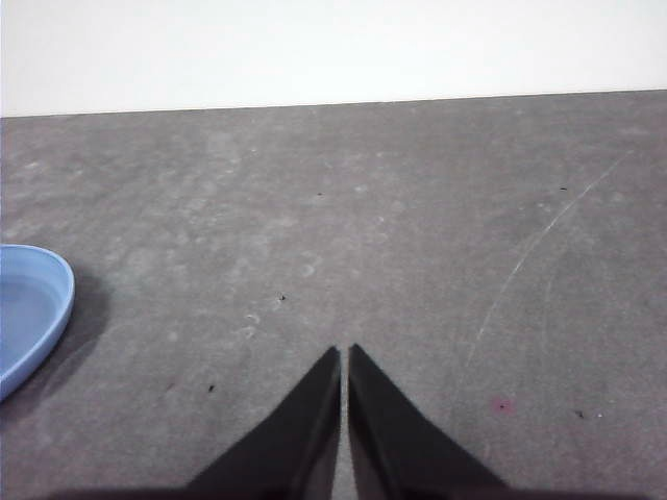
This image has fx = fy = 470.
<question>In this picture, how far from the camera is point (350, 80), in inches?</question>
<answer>Its depth is about 27.3 in.</answer>
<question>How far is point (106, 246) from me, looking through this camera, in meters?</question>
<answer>0.410 m from the camera.</answer>
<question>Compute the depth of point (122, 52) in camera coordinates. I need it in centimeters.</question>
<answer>It's about 70.4 cm away.</answer>
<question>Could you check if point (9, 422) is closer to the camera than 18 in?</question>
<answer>yes</answer>
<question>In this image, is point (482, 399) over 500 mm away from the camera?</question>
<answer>no</answer>
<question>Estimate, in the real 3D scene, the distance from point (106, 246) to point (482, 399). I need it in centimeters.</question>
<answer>It's about 33.1 cm.</answer>
